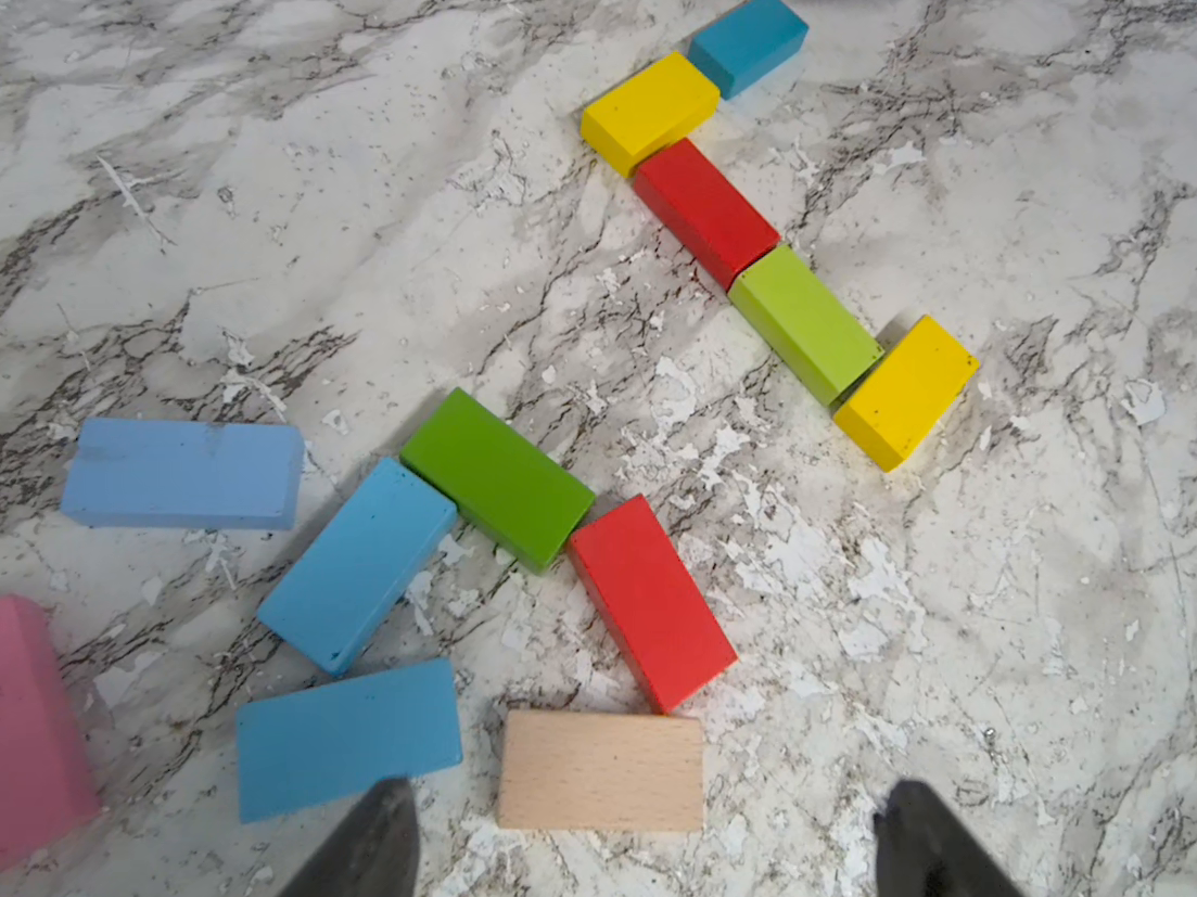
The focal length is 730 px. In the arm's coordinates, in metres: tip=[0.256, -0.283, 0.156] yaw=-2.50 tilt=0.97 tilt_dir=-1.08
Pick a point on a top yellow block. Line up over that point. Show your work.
Top yellow block: at (650, 113)
Going straight down, the gripper lands at: (547, 805)
Offset right in the image: about 0.029 m
Offset up in the image: about 0.251 m
Image right, in the arm's axes = (cos(yaw), sin(yaw)) = (cos(-2.50), sin(-2.50)) = (-0.801, -0.598)
Image up, in the arm's axes = (-sin(yaw), cos(yaw)) = (0.598, -0.801)
Move = offset right * image right + offset up * image up = 0.029 * (-0.801, -0.598) + 0.251 * (0.598, -0.801) = (0.127, -0.218) m
Goal = tip + move = (0.256, -0.283) + (0.127, -0.218) = (0.383, -0.501) m
Length of the move = sqrt(0.127^2 + (-0.218)^2) = 0.252 m
Lined up before the move (within 0.02 m)? 0.252 >= 0.02, so no
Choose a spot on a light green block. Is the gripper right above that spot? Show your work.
Light green block: at (802, 317)
Going straight down, the gripper lands at: (547, 805)
Offset right in the image: about 0.091 m
Offset up in the image: about 0.163 m
Image right, in the arm's axes = (cos(yaw), sin(yaw)) = (cos(-2.50), sin(-2.50)) = (-0.801, -0.598)
Image up, in the arm's axes = (-sin(yaw), cos(yaw)) = (0.598, -0.801)
Move = offset right * image right + offset up * image up = 0.091 * (-0.801, -0.598) + 0.163 * (0.598, -0.801) = (0.025, -0.185) m
Goal = tip + move = (0.256, -0.283) + (0.025, -0.185) = (0.281, -0.468) m
Length of the move = sqrt(0.025^2 + (-0.185)^2) = 0.187 m
Lined up (within 0.02 m)? 0.187 >= 0.02, so no
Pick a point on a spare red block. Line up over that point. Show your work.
Spare red block: at (650, 602)
Going straight down, the gripper lands at: (547, 805)
Offset right in the image: about 0.029 m
Offset up in the image: about 0.054 m
Image right, in the arm's axes = (cos(yaw), sin(yaw)) = (cos(-2.50), sin(-2.50)) = (-0.801, -0.598)
Image up, in the arm's axes = (-sin(yaw), cos(yaw)) = (0.598, -0.801)
Move = offset right * image right + offset up * image up = 0.029 * (-0.801, -0.598) + 0.054 * (0.598, -0.801) = (0.009, -0.061) m
Goal = tip + move = (0.256, -0.283) + (0.009, -0.061) = (0.265, -0.344) m
Length of the move = sqrt(0.009^2 + (-0.061)^2) = 0.062 m
Lined up before the move (within 0.02 m)? 0.062 >= 0.02, so no
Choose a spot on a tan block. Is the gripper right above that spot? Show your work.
Tan block: at (602, 768)
Going straight down, the gripper lands at: (547, 805)
Offset right in the image: about 0.015 m
Offset up in the image: about 0.009 m
Image right, in the arm's axes = (cos(yaw), sin(yaw)) = (cos(-2.50), sin(-2.50)) = (-0.801, -0.598)
Image up, in the arm's axes = (-sin(yaw), cos(yaw)) = (0.598, -0.801)
Move = offset right * image right + offset up * image up = 0.015 * (-0.801, -0.598) + 0.009 * (0.598, -0.801) = (-0.007, -0.016) m
Goal = tip + move = (0.256, -0.283) + (-0.007, -0.016) = (0.249, -0.299) m
Length of the move = sqrt((-0.007)^2 + (-0.016)^2) = 0.017 m
Lined up (within 0.02 m)? 0.017 < 0.02, so yes
